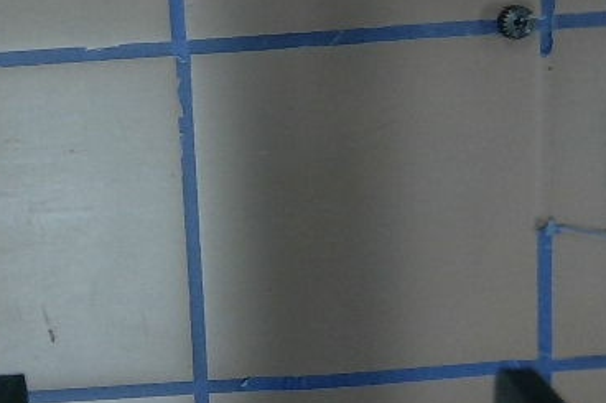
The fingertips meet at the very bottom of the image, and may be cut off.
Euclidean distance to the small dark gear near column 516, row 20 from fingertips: 35.9cm
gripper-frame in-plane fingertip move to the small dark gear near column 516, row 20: right by 17.7cm; up by 8.1cm
